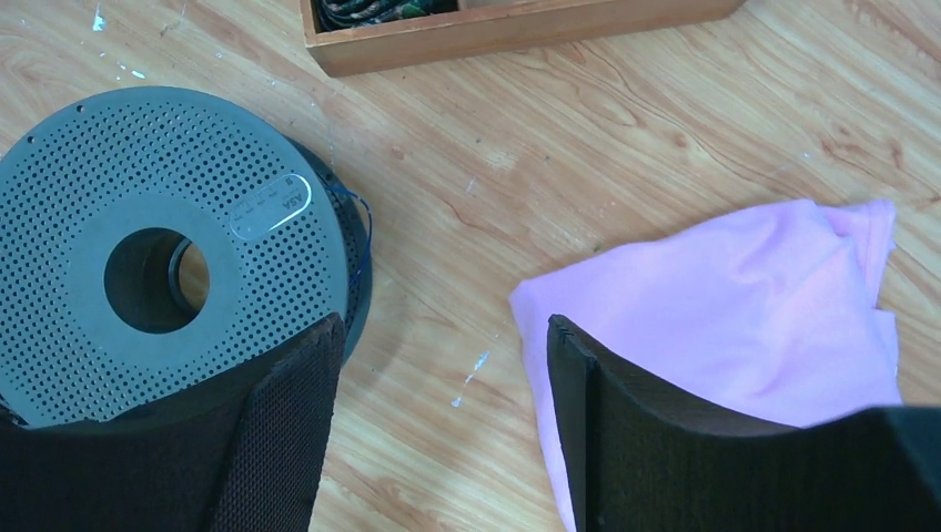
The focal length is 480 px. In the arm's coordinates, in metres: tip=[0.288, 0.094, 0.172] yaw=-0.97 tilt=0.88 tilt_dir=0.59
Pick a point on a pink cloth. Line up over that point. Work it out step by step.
Pink cloth: pixel (730, 305)
Going straight down, the gripper lands at: (454, 295)
Error right in the image ≈ 0.165 m
Error up in the image ≈ -0.004 m
Image right, in the arm's axes = (cos(yaw), sin(yaw)) = (cos(-0.97), sin(-0.97)) = (0.565, -0.825)
Image up, in the arm's axes = (-sin(yaw), cos(yaw)) = (0.825, 0.565)
Move = error right × image right + error up × image up = 0.165 × (0.565, -0.825) + (-0.004) × (0.825, 0.565) = (0.090, -0.138) m
Goal = tip + move = (0.288, 0.094) + (0.090, -0.138) = (0.378, -0.044) m
Distance to move = √(0.090² + (-0.138)²) = 0.165 m
Lined up before the move (within 0.02 m)? 0.165 ≥ 0.02, so no
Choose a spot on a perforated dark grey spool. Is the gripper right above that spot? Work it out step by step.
Perforated dark grey spool: pixel (148, 157)
Going straight down, the gripper lands at: (454, 295)
Error right in the image ≈ -0.158 m
Error up in the image ≈ 0.074 m
Image right, in the arm's axes = (cos(yaw), sin(yaw)) = (cos(-0.97), sin(-0.97)) = (0.565, -0.825)
Image up, in the arm's axes = (-sin(yaw), cos(yaw)) = (0.825, 0.565)
Move = error right × image right + error up × image up = -0.158 × (0.565, -0.825) + 0.074 × (0.825, 0.565) = (-0.028, 0.172) m
Goal = tip + move = (0.288, 0.094) + (-0.028, 0.172) = (0.260, 0.266) m
Distance to move = √((-0.028)² + 0.172²) = 0.174 m
Lined up (within 0.02 m)? 0.174 ≥ 0.02, so no
